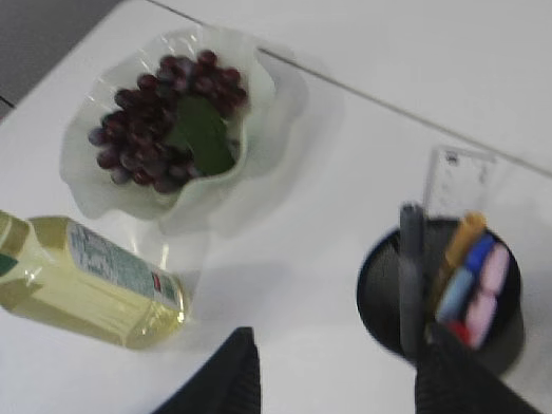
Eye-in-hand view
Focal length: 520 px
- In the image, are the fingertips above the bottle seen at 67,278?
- no
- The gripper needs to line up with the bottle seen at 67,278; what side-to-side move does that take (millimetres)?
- 165 millimetres to the left
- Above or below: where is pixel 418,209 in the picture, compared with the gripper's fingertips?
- above
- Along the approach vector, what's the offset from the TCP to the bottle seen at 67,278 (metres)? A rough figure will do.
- 0.19 metres
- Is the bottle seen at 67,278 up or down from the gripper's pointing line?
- down
